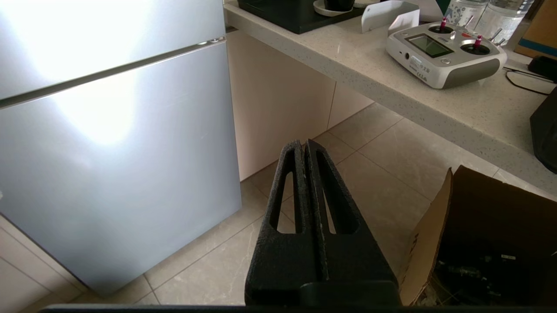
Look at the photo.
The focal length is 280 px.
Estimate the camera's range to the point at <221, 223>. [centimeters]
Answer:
The z-distance from the camera to the point at <221, 223> is 124.9 cm.
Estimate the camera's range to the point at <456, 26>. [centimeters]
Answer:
The z-distance from the camera to the point at <456, 26> is 54.2 cm.
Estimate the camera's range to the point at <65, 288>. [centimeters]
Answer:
The z-distance from the camera to the point at <65, 288> is 96.6 cm.
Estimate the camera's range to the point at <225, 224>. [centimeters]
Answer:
The z-distance from the camera to the point at <225, 224> is 123.4 cm.
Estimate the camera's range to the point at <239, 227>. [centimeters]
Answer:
The z-distance from the camera to the point at <239, 227> is 122.4 cm.
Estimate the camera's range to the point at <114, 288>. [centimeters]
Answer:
The z-distance from the camera to the point at <114, 288> is 102.2 cm.
